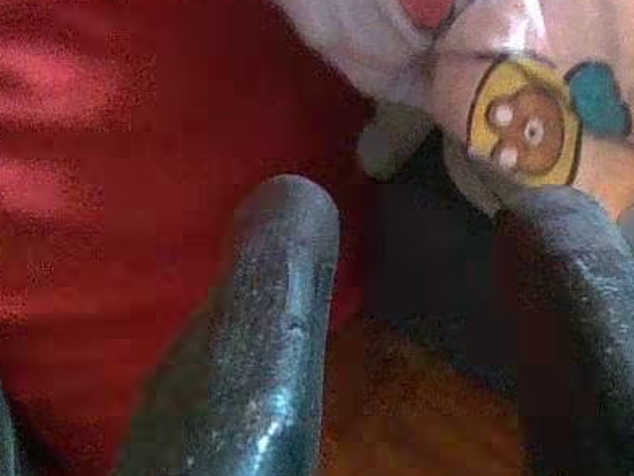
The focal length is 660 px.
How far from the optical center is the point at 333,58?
0.355 m

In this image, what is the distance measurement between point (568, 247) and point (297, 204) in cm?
3.6

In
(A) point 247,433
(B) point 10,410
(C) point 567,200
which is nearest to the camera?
(A) point 247,433

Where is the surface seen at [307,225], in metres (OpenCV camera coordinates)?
(-0.001, -0.002, 0.084)

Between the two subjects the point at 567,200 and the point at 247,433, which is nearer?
the point at 247,433

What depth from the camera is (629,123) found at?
285 mm

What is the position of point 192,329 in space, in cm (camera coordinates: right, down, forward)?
(-1.3, 0.9, 6.9)

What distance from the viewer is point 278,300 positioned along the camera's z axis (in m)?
0.067

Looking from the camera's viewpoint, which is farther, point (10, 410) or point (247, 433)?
point (10, 410)

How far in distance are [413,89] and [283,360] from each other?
1.078 ft

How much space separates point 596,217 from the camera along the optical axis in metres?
0.083

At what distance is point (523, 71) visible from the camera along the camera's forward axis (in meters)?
0.303

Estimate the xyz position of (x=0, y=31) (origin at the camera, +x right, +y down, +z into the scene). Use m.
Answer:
(-0.134, -0.088, 0.278)

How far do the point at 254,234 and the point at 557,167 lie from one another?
26.1cm

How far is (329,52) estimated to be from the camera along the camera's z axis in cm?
35.0

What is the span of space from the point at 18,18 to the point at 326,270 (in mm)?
254

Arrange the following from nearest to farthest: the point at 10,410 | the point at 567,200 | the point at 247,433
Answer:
the point at 247,433 → the point at 567,200 → the point at 10,410

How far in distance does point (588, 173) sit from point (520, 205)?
231 millimetres

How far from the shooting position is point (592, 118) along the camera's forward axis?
295 millimetres

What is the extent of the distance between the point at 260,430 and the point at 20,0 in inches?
10.77

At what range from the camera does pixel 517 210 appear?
3.67 inches

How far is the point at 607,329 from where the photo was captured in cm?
6.2
